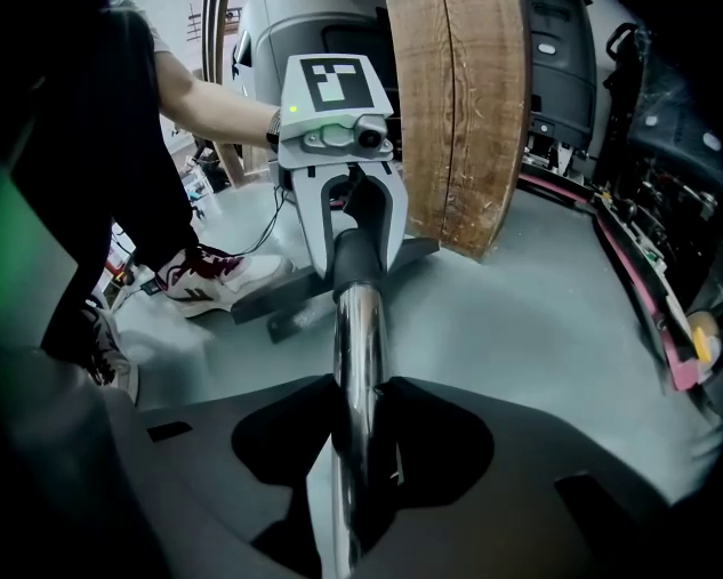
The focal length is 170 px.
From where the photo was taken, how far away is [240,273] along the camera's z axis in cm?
21.9

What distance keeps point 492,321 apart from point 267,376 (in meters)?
0.279

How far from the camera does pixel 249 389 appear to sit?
0.544 ft

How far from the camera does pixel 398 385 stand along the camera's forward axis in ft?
0.302

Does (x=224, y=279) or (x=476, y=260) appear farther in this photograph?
(x=476, y=260)

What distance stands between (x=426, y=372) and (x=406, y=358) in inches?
1.03

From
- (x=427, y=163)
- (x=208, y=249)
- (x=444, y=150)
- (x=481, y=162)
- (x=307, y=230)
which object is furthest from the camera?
(x=208, y=249)

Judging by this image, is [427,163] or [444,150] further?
[427,163]

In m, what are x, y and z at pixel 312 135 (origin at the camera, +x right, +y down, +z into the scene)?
(-0.041, -0.128, 0.112)

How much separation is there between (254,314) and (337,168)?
0.533ft

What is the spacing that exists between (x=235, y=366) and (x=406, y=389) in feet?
0.724

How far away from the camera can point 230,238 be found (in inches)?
19.41

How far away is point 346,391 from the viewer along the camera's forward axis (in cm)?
8.7

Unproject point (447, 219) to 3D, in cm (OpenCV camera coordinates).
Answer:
(13.0, -10.7, 23.7)

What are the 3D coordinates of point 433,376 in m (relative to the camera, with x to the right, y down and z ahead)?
(0.072, 0.087, 0.154)

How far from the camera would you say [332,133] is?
115 millimetres

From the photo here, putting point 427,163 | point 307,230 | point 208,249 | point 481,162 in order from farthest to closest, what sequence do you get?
point 208,249 > point 427,163 > point 481,162 > point 307,230

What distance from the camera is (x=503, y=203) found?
0.537 feet

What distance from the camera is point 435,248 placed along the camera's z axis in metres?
0.228

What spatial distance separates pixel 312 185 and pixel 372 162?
0.210 feet

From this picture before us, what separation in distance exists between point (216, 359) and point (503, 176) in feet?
1.448

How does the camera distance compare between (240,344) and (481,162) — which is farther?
(240,344)

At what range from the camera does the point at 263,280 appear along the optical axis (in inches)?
8.69
